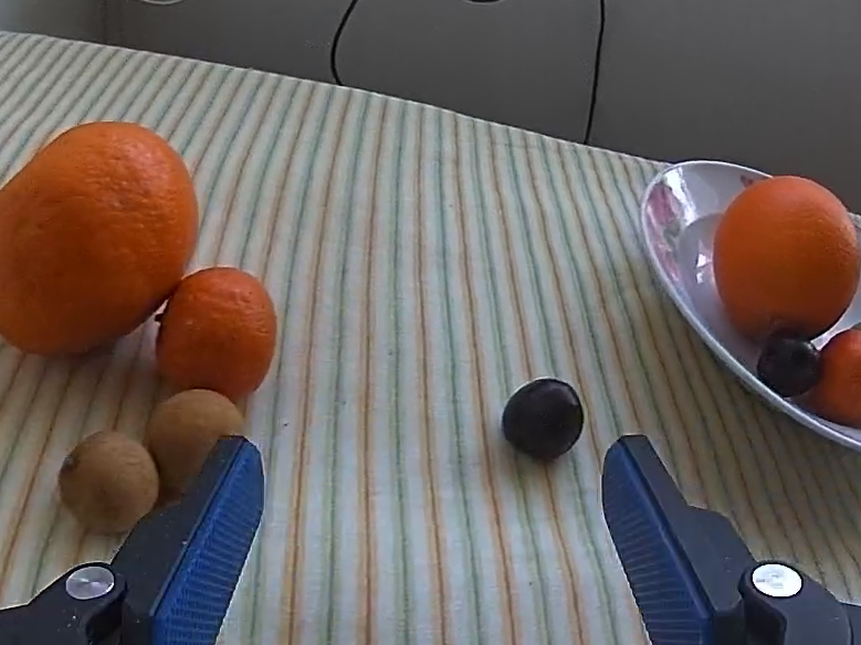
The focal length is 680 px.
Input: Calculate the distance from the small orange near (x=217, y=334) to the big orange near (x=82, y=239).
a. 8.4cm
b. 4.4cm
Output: b
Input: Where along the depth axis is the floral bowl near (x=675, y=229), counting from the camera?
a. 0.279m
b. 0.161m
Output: a
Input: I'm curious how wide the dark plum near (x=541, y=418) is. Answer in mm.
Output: 26mm
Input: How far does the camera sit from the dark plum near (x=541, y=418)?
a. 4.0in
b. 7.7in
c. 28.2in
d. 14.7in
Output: b
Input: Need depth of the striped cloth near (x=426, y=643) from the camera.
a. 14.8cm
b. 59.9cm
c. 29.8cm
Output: a
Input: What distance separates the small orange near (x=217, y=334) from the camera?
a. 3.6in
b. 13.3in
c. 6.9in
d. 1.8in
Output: c
